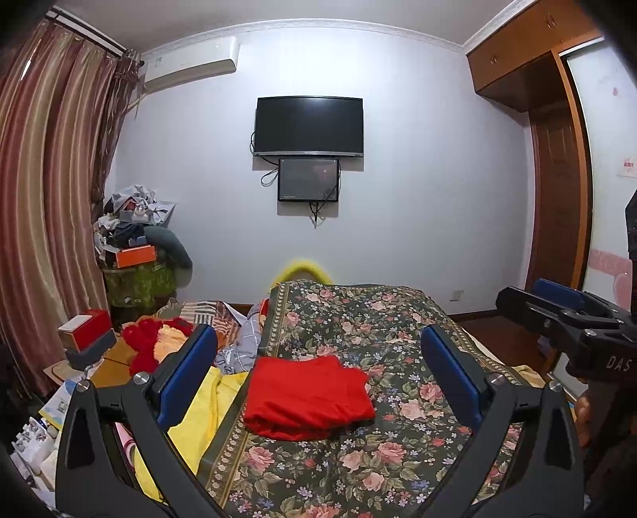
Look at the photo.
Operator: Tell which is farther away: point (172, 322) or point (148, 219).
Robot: Point (148, 219)
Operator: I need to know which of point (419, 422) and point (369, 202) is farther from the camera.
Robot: Point (369, 202)
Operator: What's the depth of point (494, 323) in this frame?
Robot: 1.77 m
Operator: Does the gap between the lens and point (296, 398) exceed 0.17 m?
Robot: Yep
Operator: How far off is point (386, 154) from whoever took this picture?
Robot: 1.59 m
